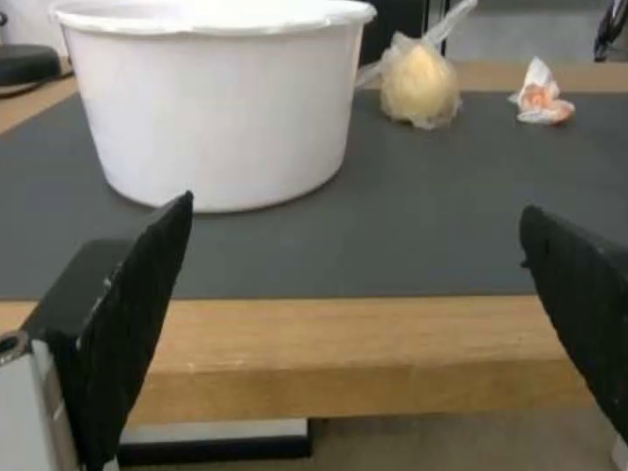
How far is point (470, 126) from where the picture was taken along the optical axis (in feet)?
1.406

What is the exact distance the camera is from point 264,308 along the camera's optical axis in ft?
0.663

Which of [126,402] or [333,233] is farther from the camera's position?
[333,233]

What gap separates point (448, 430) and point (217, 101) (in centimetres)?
115.7

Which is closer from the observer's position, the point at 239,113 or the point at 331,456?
the point at 239,113

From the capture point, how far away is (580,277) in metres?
0.095

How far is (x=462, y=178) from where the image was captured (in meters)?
0.321

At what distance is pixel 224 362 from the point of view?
17.7 cm

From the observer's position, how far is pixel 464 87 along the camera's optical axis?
0.579 m

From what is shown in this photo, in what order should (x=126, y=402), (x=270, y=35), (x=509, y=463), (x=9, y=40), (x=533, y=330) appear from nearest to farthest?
1. (x=126, y=402)
2. (x=533, y=330)
3. (x=270, y=35)
4. (x=9, y=40)
5. (x=509, y=463)

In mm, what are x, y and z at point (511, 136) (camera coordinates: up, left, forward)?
(72, -189, 404)

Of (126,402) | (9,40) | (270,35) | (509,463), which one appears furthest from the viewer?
(509,463)

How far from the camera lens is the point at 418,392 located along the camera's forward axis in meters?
0.183

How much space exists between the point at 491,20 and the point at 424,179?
305.8 centimetres

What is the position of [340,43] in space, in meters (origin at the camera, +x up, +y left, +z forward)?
(0.086, -0.016, 0.254)

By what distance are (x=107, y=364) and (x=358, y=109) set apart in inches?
16.23

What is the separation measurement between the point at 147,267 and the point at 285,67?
153 millimetres

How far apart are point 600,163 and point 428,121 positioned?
0.147 m

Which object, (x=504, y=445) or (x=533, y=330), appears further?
(x=504, y=445)

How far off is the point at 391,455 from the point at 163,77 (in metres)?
1.083

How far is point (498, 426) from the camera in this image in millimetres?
1211

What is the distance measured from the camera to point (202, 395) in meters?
0.179

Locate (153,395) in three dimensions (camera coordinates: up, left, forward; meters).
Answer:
(-0.049, 0.066, 0.178)
